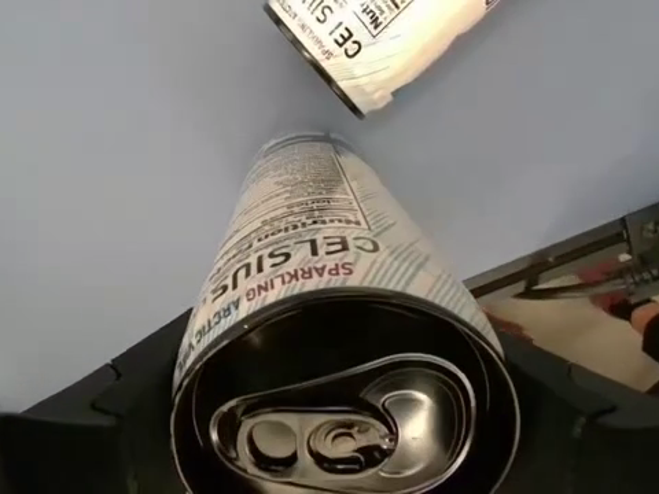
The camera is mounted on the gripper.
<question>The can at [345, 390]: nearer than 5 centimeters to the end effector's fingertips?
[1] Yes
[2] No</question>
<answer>[1] Yes</answer>
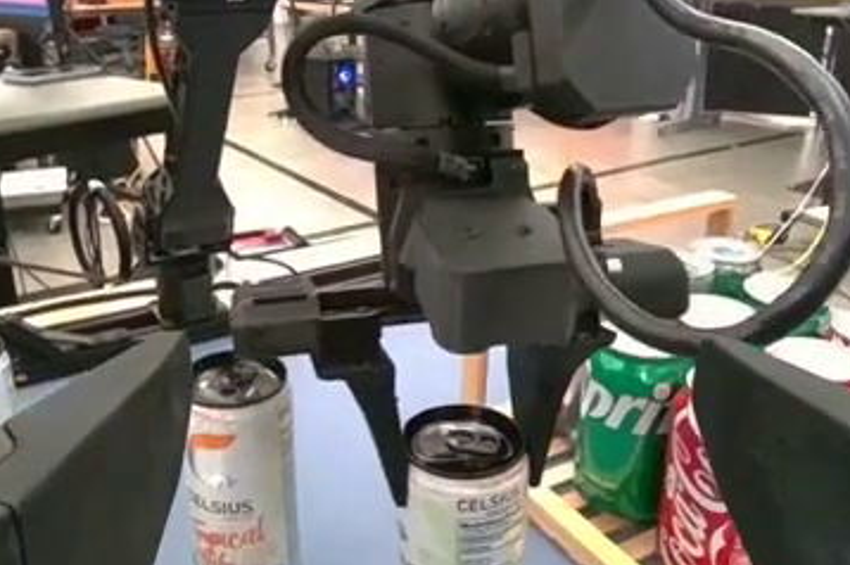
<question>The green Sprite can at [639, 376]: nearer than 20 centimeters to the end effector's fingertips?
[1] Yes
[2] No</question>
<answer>[2] No</answer>
